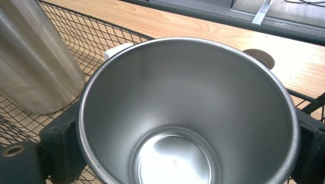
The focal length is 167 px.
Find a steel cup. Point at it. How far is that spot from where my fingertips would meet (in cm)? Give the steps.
Where the fingertips would meet: pixel (175, 101), depth ≈ 11.2 cm
Steel cup: pixel (184, 95), depth ≈ 10.4 cm
Ahead = object depth - fingertip depth = 10.4 - 11.2 = -0.8 cm
Right of the fingertips ≈ 0.5 cm
Down from the fingertips ≈ -0.4 cm
Total distance = √(ahead² + right² + down²) = √((-0.8)² + 0.5² + (-0.4)²) = 1.0 cm
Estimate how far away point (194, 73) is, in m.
0.097
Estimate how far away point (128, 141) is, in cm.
10.0
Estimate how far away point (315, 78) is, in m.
0.224
